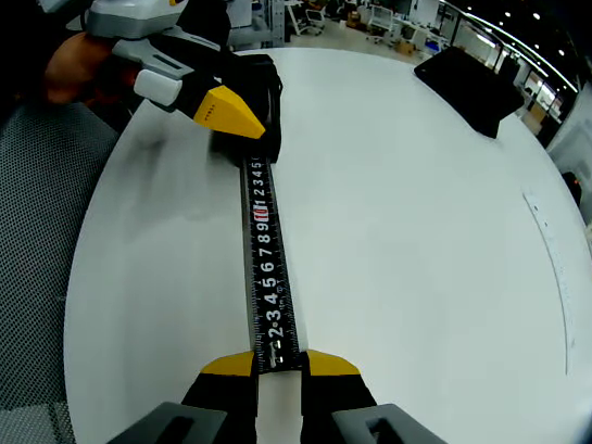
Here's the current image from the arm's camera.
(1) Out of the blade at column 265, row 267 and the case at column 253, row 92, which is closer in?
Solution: the blade
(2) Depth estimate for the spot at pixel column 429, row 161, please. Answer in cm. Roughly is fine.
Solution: approx. 22cm
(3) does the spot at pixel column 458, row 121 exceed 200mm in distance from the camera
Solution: yep
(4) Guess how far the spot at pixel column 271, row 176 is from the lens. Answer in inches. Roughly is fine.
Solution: approx. 7in
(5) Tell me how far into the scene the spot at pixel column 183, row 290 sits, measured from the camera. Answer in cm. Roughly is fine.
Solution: approx. 14cm
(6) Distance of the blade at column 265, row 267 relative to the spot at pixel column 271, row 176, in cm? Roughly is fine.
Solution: approx. 8cm
